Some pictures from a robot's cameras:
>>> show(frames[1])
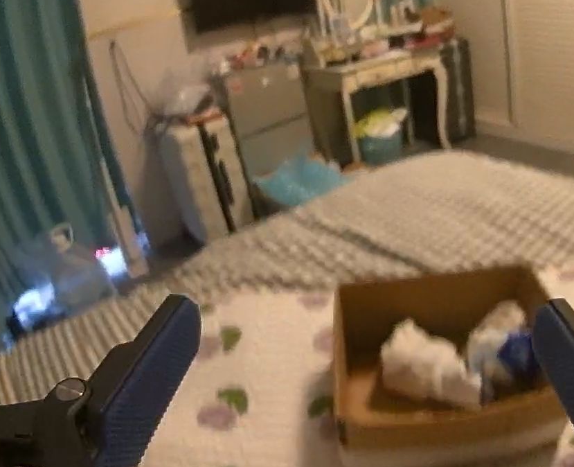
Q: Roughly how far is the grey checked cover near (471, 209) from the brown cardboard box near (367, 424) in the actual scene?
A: roughly 0.50 m
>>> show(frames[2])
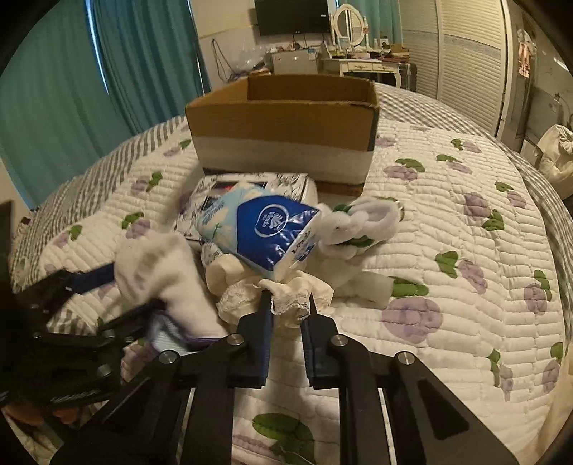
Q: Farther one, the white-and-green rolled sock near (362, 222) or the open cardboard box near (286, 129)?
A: The open cardboard box, I'd say.
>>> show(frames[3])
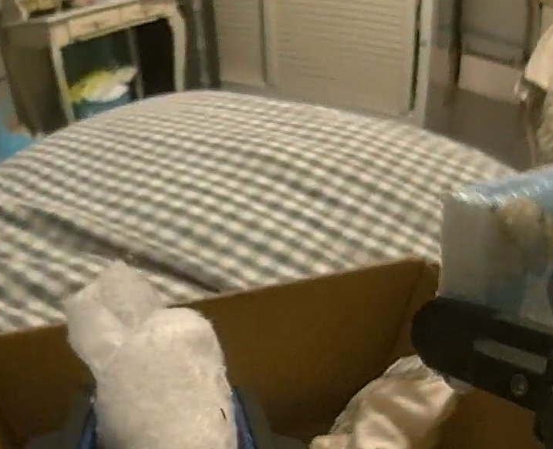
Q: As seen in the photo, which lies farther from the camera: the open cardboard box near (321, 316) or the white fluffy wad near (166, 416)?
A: I'd go with the open cardboard box.
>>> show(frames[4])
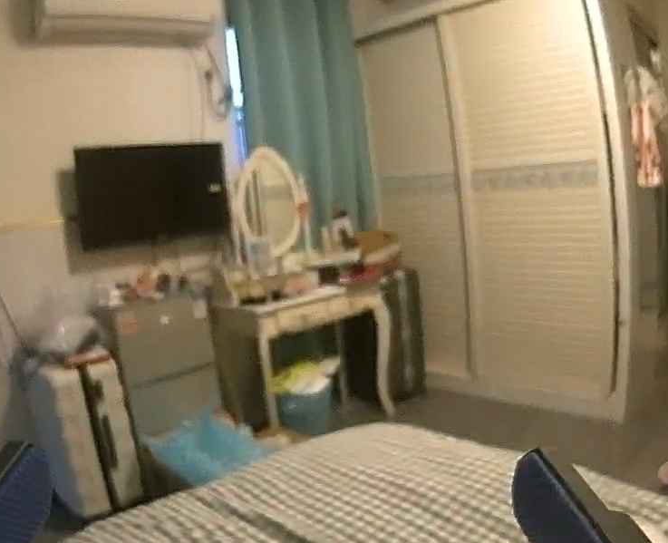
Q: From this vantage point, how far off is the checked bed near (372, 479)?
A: Looks like 0.84 m.
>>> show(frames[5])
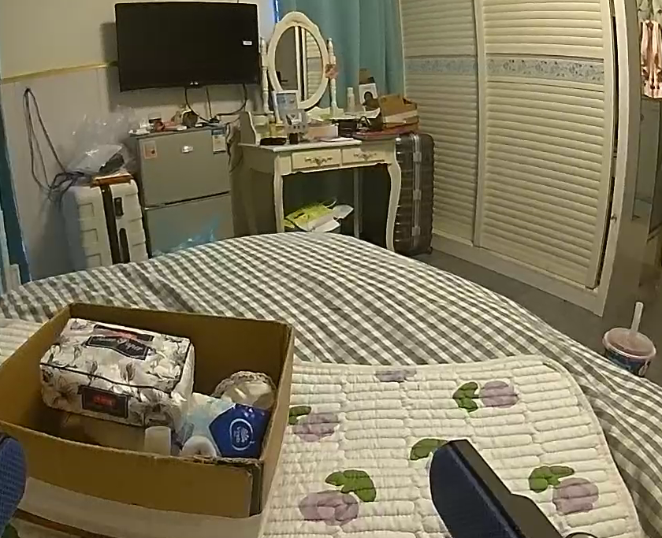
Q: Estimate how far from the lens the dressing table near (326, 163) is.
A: Maybe 2.29 m.
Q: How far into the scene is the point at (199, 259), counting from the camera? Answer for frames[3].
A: Somewhere near 0.37 m.
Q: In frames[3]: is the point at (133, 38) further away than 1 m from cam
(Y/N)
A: Y
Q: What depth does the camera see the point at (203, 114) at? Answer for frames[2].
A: About 0.21 m.
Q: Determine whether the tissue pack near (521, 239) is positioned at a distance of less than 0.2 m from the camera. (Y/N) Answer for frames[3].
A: Y
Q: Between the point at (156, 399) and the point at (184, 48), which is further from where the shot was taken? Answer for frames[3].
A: The farther one is the point at (184, 48).
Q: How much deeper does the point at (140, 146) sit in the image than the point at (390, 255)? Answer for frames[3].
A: Roughly 0.11 m farther from the camera.
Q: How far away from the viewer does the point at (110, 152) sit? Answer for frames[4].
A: About 2.15 m.
